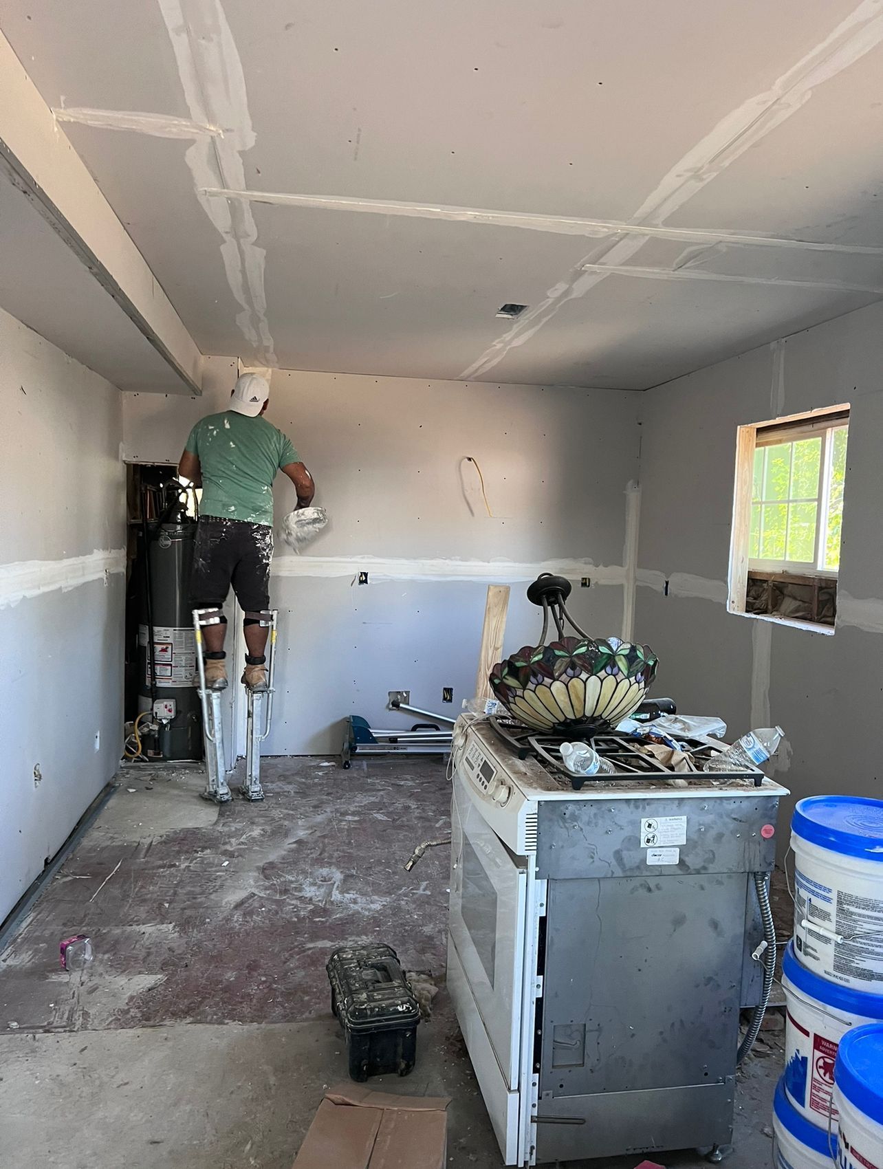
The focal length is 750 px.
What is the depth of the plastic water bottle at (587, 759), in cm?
159.0
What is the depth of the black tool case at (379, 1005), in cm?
191.5
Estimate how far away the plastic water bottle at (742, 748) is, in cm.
176.7
